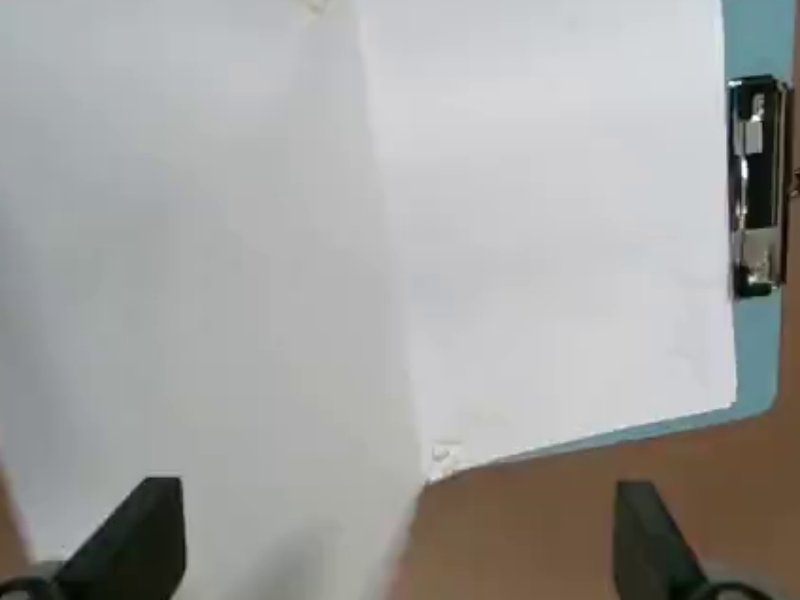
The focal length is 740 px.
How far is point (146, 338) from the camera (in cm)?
21.5
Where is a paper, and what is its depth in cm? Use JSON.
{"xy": [546, 78], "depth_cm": 29.3}
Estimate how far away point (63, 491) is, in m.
0.221
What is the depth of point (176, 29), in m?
0.220
